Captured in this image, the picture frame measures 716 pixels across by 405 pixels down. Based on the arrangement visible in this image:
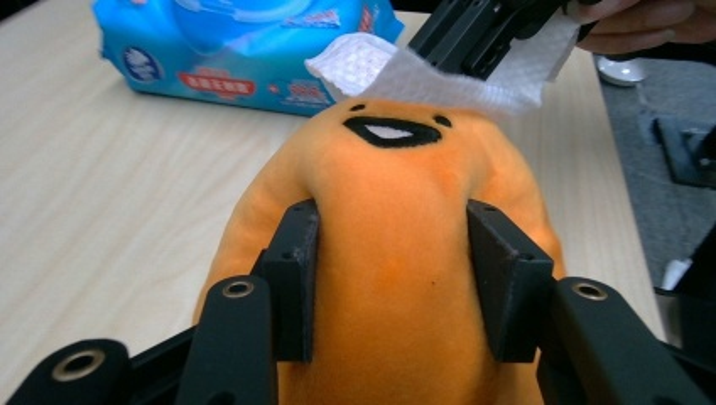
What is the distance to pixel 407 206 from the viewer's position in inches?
3.49

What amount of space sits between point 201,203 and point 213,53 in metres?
0.104

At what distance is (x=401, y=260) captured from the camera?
0.274 feet

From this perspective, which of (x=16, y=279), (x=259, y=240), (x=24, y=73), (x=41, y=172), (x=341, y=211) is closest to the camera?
(x=341, y=211)

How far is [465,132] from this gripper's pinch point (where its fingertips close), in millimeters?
42

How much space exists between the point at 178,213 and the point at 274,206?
13.7 cm

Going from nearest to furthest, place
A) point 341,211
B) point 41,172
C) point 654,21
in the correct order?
point 341,211 → point 654,21 → point 41,172

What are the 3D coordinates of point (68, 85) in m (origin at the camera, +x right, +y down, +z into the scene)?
(-0.253, -0.103, 0.317)

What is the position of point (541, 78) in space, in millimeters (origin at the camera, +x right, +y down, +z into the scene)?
(72, -49, 144)

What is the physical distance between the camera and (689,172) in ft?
3.489

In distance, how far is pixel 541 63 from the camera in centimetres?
14.1

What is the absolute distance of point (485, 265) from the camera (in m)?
0.084

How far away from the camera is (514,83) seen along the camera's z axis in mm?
142

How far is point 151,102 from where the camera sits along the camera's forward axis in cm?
29.6

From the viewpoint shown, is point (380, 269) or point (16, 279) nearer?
point (380, 269)

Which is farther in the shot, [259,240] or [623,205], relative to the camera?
[623,205]

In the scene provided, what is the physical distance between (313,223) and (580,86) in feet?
0.958

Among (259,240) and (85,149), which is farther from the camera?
(85,149)

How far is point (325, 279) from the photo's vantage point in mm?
86

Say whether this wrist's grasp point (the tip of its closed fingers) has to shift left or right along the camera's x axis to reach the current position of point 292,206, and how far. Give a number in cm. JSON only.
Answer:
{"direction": "left", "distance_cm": 2.7}

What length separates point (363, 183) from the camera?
91 millimetres

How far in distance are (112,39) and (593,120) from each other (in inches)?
13.97

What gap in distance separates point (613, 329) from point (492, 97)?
0.102m

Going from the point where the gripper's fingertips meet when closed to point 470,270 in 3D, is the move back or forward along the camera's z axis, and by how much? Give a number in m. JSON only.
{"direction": "back", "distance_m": 0.024}

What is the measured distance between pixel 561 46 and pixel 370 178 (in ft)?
0.337

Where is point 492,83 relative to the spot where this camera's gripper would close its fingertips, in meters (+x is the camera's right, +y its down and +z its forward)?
(0.042, -0.053, 0.026)

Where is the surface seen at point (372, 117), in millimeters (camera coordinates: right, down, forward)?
(5, -29, 124)
